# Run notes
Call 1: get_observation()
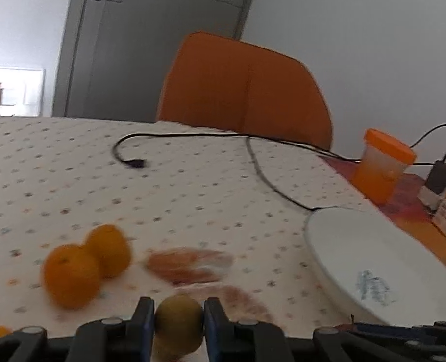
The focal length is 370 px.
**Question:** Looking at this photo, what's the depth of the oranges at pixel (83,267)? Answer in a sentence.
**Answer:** Looking through the camera, the oranges at pixel (83,267) are about 0.212 meters away.

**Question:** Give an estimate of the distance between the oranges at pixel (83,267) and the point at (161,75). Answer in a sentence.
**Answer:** The actual distance between the oranges at pixel (83,267) and the point at (161,75) is close to 1.682 meters.

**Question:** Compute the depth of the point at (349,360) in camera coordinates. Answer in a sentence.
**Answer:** From the viewpoint of this photo, the point at (349,360) is 0.077 meters away.

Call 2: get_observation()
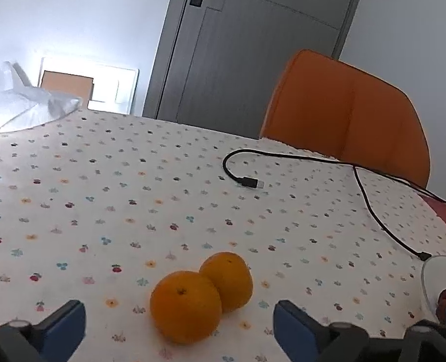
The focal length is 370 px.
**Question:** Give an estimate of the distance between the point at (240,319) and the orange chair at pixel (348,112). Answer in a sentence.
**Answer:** The direct distance between the point at (240,319) and the orange chair at pixel (348,112) works out to 0.711 meters.

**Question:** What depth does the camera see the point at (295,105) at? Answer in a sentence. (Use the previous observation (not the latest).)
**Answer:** The point at (295,105) appears at a camera distance of 0.926 meters.

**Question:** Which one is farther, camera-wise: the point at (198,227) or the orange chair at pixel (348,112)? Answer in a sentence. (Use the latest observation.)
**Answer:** For the point at (198,227) versus the orange chair at pixel (348,112), the deeper object is the orange chair at pixel (348,112).

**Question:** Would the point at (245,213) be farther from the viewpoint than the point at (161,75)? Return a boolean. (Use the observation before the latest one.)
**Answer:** False

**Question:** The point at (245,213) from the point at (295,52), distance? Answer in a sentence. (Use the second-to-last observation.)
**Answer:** A string stretched from the point at (245,213) to the point at (295,52) would measure 1.259 meters.

